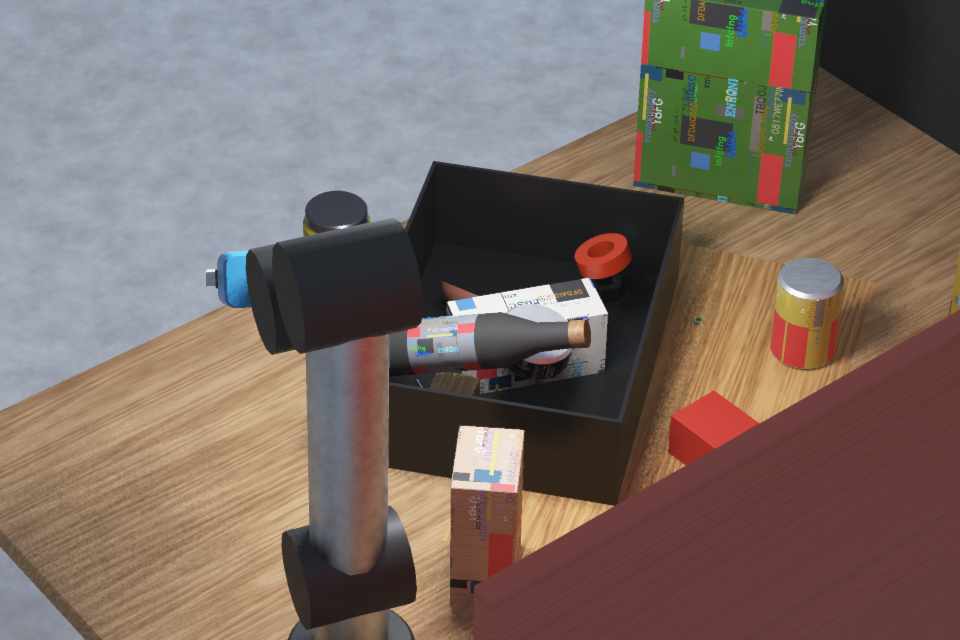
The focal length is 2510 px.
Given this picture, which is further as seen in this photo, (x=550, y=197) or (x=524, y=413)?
(x=550, y=197)

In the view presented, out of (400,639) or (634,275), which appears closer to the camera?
(400,639)

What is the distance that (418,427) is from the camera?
2683 millimetres

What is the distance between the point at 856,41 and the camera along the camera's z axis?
3.259m

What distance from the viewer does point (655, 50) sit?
2995 mm

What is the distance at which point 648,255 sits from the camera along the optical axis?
9.753ft

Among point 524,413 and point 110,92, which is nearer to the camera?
point 524,413

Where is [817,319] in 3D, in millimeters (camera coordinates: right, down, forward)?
(378, -1, 2814)

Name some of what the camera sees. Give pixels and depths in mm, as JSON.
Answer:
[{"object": "can", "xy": [806, 313], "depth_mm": 2808}]

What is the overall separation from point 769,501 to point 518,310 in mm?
811

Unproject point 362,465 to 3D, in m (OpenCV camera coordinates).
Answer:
(-0.106, 0.131, 2.271)

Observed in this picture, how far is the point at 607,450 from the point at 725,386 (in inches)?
9.97

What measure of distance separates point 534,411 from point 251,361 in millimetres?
397

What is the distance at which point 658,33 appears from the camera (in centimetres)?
297.9

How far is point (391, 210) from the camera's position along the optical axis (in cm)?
436.1

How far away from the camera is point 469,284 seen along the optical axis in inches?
116.99

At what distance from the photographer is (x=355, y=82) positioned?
183.47 inches

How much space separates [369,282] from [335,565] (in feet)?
1.167
